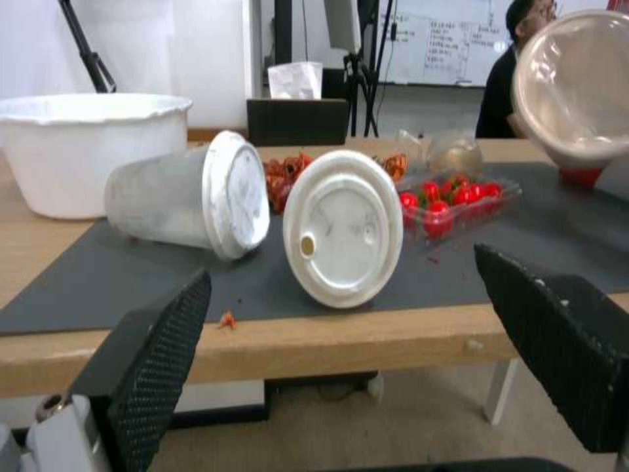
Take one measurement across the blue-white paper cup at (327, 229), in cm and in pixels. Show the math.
Actual size ≈ 8.7 cm
Edge pixels: (282, 229), (403, 229)
Size in pixels = 403 - 282 = 121 px
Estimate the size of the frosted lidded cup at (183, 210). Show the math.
Actual size ≈ 15.5 cm
Edge pixels: (120, 232), (265, 183)
Size in pixels = √((265 - 120)² + (232 - 183)²) = 153 px
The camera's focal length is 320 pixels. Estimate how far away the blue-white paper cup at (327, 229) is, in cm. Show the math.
Distance from the camera = focal length × actual size / size in pixels = 320 × 8.7 / 121 = 23.0 cm
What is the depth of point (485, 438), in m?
1.09
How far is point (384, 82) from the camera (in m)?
2.61
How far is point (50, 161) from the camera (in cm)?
34.4
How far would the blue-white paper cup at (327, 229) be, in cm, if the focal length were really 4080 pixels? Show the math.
Distance from the camera = focal length × actual size / size in pixels = 4080 × 8.7 / 121 = 293.4 cm
